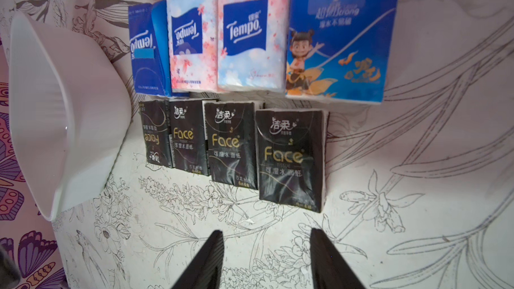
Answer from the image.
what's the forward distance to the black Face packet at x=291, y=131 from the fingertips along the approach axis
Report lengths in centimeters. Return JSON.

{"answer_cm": 4.6}

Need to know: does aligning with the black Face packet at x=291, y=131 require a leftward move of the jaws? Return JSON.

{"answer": false}

